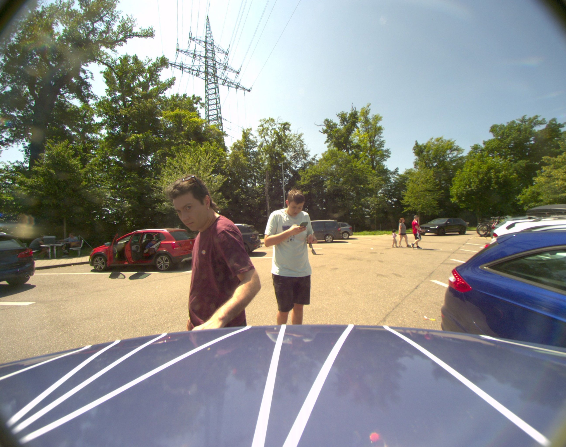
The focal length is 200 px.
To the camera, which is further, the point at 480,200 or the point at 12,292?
the point at 480,200

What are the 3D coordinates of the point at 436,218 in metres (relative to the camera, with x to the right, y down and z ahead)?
(27.53, -1.33, 35.82)

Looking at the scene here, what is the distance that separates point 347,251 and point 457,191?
2516 centimetres

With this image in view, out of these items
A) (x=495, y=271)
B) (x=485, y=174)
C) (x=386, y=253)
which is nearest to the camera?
(x=495, y=271)

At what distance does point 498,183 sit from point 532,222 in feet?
74.3

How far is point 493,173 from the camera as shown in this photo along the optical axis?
23670 mm

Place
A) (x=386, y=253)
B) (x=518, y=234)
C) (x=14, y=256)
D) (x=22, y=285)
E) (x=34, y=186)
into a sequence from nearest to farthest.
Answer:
(x=518, y=234), (x=14, y=256), (x=22, y=285), (x=386, y=253), (x=34, y=186)

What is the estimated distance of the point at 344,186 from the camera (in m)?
27.0

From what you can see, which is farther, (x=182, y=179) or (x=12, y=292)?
(x=182, y=179)

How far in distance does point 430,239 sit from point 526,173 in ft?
177

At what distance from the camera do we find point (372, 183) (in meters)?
27.7

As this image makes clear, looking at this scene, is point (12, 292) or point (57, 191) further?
point (57, 191)

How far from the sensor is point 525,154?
49.9 metres

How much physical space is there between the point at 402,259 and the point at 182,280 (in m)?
9.12

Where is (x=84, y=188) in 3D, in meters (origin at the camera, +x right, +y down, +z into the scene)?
(-12.41, -2.32, 12.35)

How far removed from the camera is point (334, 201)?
2806 cm

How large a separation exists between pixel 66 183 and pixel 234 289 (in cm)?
1741

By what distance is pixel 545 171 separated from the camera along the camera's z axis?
574 inches

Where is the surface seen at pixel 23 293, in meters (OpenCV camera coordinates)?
(-7.06, 1.84, 5.39)

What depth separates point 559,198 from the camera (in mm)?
13824

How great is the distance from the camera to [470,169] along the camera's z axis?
25259 millimetres

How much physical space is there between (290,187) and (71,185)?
68.5 ft

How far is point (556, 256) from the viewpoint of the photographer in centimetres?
135
